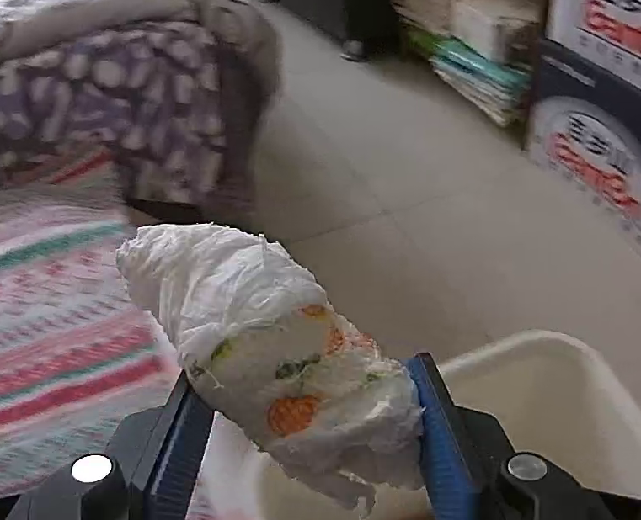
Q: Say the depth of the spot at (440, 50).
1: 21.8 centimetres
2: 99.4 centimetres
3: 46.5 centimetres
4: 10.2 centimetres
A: 2
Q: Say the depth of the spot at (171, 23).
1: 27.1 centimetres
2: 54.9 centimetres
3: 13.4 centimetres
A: 2
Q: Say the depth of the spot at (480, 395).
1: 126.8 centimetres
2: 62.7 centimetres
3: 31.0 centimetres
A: 3
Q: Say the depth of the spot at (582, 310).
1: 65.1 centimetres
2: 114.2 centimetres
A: 1
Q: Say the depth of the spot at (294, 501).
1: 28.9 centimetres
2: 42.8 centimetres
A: 1
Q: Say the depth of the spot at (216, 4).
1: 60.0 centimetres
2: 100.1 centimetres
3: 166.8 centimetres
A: 1
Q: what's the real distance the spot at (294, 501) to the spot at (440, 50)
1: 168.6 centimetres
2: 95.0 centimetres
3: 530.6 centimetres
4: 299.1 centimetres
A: 2
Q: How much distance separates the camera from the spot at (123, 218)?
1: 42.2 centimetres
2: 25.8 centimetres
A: 1
